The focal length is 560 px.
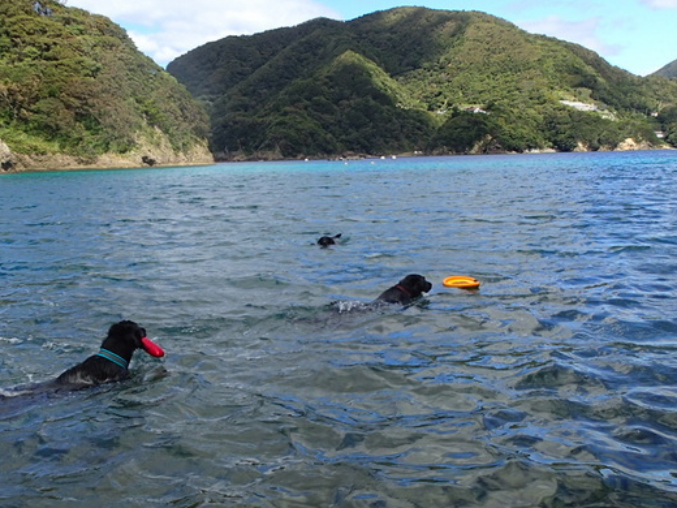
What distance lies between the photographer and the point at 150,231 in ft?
61.1

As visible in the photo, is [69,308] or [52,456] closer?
[52,456]

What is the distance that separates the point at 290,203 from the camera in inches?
1117

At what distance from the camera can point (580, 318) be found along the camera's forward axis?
7341mm

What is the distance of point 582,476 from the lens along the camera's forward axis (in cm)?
377

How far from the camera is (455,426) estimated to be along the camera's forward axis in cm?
466

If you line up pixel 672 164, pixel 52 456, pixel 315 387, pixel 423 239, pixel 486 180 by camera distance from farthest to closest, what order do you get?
pixel 672 164 → pixel 486 180 → pixel 423 239 → pixel 315 387 → pixel 52 456

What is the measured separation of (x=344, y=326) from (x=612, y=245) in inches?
315

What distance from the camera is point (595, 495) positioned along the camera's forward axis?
3530 millimetres

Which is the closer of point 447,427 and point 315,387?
point 447,427

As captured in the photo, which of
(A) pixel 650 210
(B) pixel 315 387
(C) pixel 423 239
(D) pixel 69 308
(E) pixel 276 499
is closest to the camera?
(E) pixel 276 499

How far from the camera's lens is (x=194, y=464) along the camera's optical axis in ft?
13.9

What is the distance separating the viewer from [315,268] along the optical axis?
11.9 m

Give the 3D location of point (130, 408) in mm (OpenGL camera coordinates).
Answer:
(-2053, -1531, -5422)

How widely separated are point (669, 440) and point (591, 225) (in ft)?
43.6

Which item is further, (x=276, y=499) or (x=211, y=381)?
(x=211, y=381)

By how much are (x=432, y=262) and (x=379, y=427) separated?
7625mm

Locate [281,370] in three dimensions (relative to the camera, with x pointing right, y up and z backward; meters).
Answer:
(-0.64, -1.32, -6.21)

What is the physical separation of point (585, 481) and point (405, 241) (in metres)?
11.7

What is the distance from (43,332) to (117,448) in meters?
4.21

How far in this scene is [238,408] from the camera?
523 cm

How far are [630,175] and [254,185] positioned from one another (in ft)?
97.8

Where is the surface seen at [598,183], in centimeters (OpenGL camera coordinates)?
(1673, 449, -3641)
